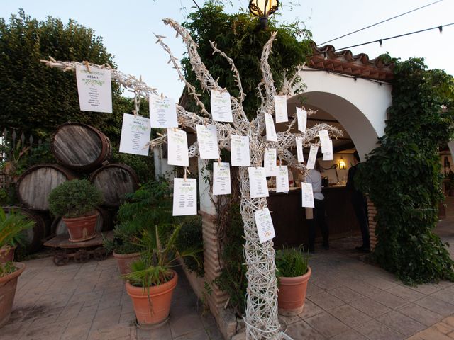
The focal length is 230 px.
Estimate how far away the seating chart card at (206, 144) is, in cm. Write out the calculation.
Opposite edges: (205, 125), (209, 159)
True span ≈ 23.9 cm
Apparent span = √((209 − 205)² + (159 − 125)²) = 34 px
Depth = focal length × true span ÷ apparent span = 230 × 23.9 ÷ 34 = 161.7 cm
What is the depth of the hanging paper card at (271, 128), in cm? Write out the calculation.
Opposite edges: (269, 113), (272, 141)
True span ≈ 22.9 cm
Apparent span = √((272 − 269)² + (141 − 113)²) = 28 px
Depth = focal length × true span ÷ apparent span = 230 × 22.9 ÷ 28 = 188.1 cm
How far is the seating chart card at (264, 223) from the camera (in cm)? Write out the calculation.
Opposite edges: (260, 209), (267, 241)
True span ≈ 25.5 cm
Apparent span = √((267 − 260)² + (241 − 209)²) = 33 px
Depth = focal length × true span ÷ apparent span = 230 × 25.5 ÷ 33 = 177.7 cm
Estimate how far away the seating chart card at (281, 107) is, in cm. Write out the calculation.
Opposite edges: (280, 95), (282, 122)
True span ≈ 23.7 cm
Apparent span = √((282 − 280)² + (122 − 95)²) = 27 px
Depth = focal length × true span ÷ apparent span = 230 × 23.7 ÷ 27 = 201.9 cm
